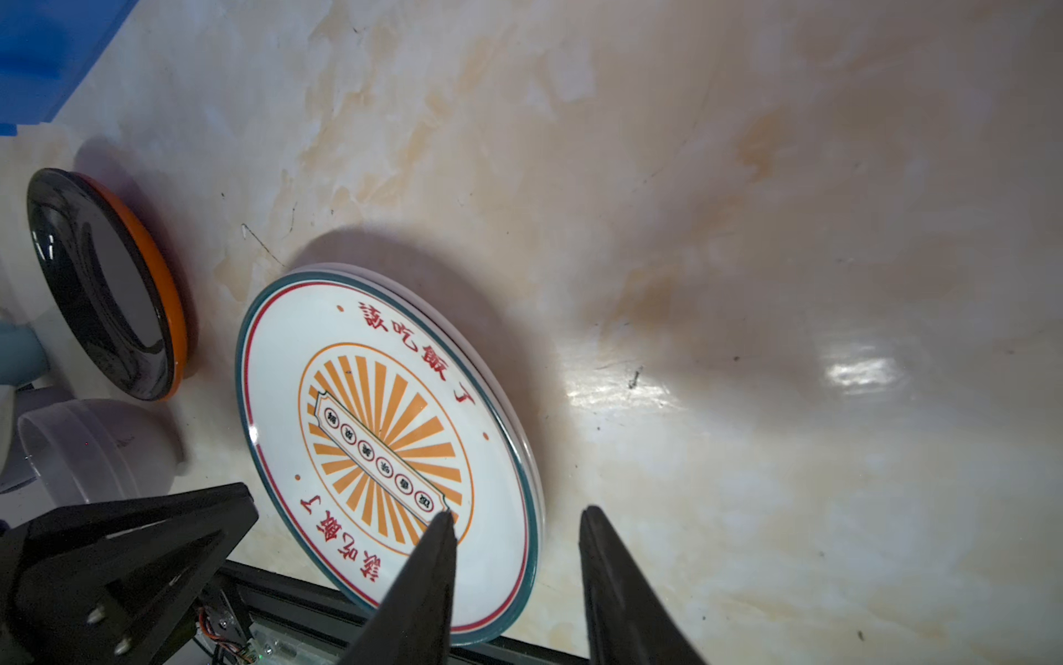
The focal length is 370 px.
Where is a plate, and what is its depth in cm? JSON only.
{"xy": [382, 439], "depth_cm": 18.5}
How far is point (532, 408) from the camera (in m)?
0.151
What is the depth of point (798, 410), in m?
0.110
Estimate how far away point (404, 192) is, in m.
0.150
